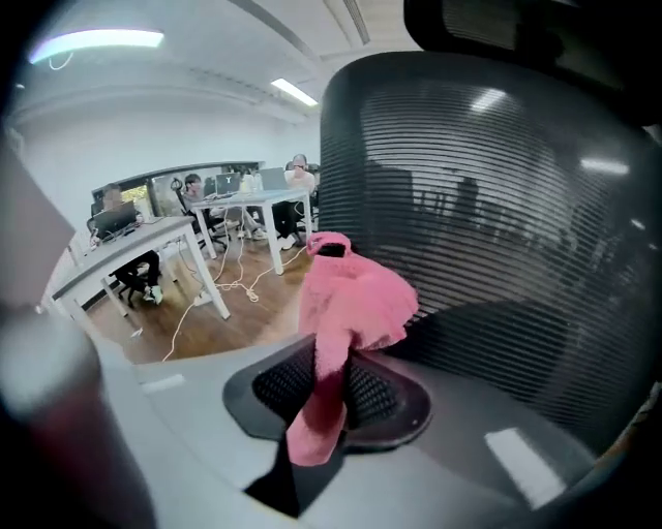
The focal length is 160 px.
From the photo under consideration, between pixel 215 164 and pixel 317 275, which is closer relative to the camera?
pixel 317 275

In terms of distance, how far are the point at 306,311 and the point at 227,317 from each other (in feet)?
4.122

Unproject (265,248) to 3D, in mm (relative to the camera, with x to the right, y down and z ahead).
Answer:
(-904, -193, 2022)

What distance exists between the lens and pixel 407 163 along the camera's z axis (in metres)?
0.090

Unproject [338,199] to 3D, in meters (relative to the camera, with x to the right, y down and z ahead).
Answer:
(0.006, -0.053, 0.126)

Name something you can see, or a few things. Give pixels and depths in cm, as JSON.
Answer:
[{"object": "pink cloth", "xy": [352, 296], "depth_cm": 10.0}]

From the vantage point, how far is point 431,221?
0.085m

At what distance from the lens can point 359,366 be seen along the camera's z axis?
2.96 inches

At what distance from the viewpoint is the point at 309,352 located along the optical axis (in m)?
0.087

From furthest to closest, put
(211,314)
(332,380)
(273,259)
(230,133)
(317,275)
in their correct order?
1. (230,133)
2. (273,259)
3. (211,314)
4. (317,275)
5. (332,380)

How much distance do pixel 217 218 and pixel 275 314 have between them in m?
1.726

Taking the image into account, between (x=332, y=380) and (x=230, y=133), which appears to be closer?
(x=332, y=380)

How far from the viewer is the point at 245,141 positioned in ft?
8.750

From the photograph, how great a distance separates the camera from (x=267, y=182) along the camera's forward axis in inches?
55.07

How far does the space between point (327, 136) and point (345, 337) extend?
0.169 m

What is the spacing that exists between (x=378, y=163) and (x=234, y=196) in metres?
1.740

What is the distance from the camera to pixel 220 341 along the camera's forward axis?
856 millimetres

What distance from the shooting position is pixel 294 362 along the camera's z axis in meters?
0.073
